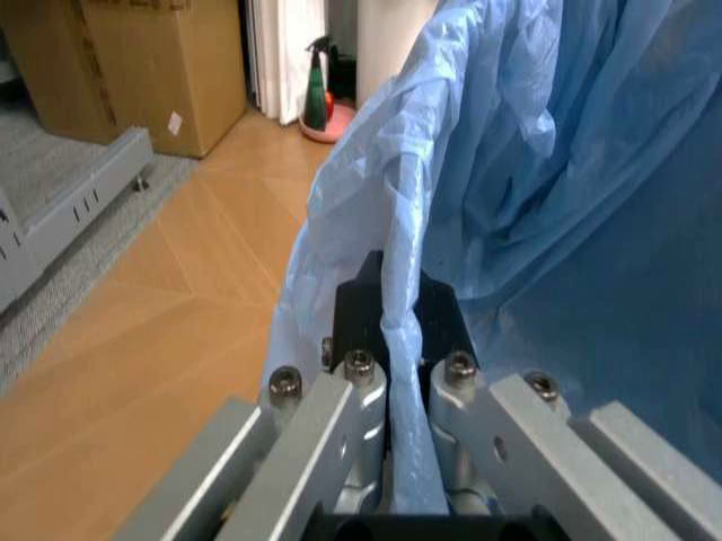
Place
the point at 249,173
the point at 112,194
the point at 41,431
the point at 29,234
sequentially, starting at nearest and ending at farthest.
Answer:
the point at 41,431, the point at 29,234, the point at 112,194, the point at 249,173

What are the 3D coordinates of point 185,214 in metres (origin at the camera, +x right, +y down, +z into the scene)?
(-0.414, -0.104, 0.872)

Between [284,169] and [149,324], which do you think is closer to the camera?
[149,324]

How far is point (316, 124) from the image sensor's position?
1.18 m

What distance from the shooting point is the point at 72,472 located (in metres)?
0.48

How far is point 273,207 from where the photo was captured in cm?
91.5

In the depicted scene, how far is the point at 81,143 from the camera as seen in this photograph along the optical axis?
1.04m

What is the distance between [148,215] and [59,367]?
0.35 m

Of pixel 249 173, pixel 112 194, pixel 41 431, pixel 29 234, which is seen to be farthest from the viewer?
pixel 249 173

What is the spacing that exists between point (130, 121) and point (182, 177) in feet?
0.68

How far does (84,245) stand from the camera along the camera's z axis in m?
0.76

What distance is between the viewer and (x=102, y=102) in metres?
0.99

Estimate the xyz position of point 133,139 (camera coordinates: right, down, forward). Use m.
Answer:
(-0.548, -0.245, 0.884)

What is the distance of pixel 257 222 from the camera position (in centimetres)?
86.7

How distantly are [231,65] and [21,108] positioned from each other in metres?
0.68

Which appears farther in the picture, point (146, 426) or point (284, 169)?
point (284, 169)

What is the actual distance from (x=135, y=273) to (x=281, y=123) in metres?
0.67

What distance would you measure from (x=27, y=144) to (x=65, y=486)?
0.92m

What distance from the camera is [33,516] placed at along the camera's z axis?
44.4cm

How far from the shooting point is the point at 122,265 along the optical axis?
745mm

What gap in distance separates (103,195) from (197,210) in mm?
194

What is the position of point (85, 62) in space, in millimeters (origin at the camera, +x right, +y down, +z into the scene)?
(-712, -411, 942)
